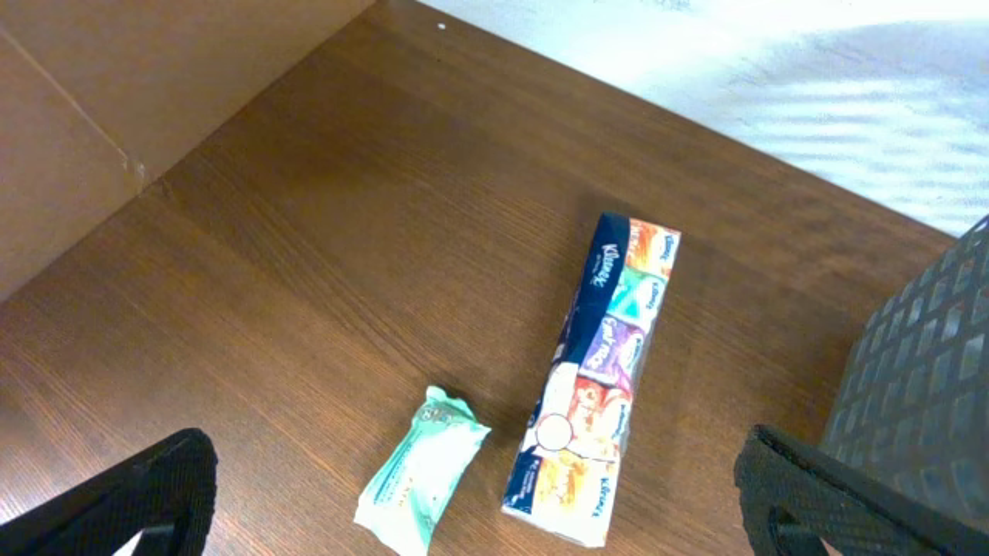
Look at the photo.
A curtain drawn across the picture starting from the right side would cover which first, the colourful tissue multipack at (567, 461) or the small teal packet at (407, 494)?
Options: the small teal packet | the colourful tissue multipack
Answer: the colourful tissue multipack
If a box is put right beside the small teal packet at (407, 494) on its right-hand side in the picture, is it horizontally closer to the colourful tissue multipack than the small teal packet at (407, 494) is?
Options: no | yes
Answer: yes
